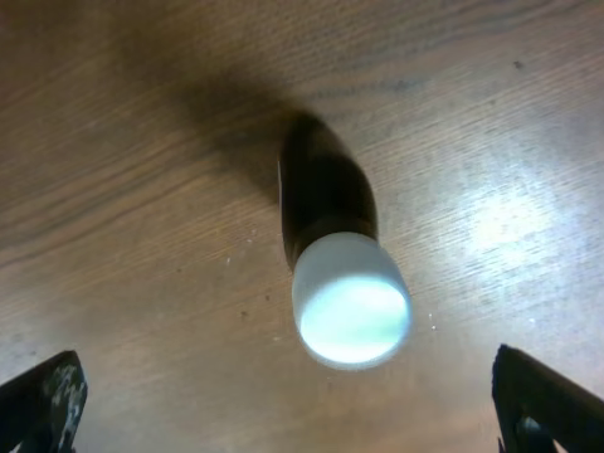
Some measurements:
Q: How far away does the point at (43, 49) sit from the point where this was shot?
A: About 16.8 centimetres.
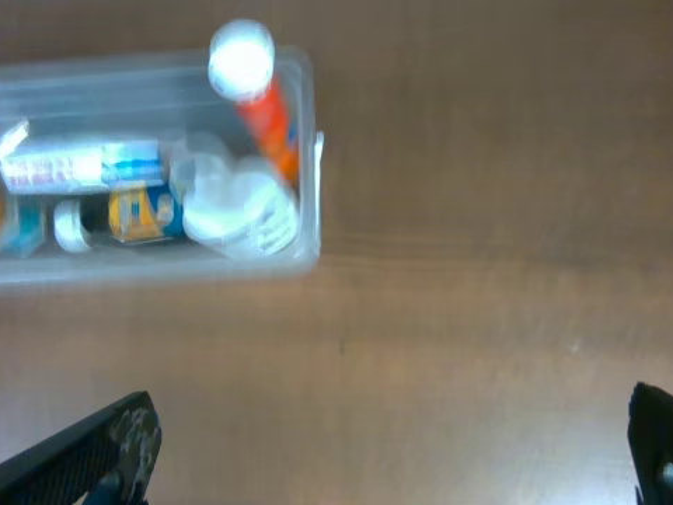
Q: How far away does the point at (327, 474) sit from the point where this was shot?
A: About 33.3 centimetres.
